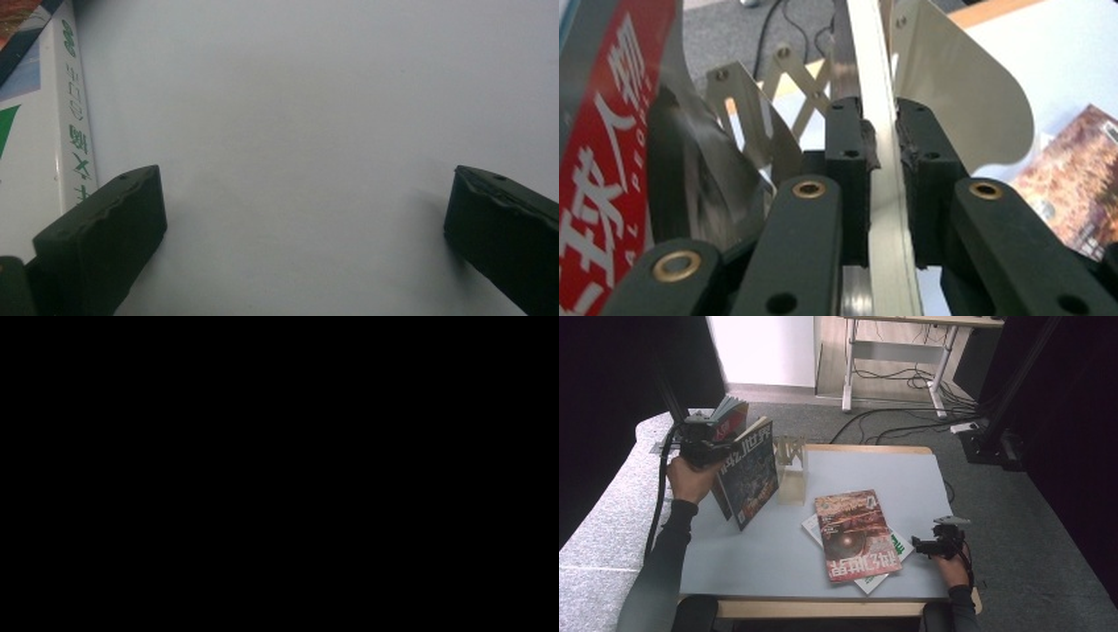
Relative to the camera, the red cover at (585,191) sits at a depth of 4 in.
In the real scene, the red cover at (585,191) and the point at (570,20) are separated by 2 in, point to point.
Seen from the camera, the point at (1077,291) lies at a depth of 2 in.
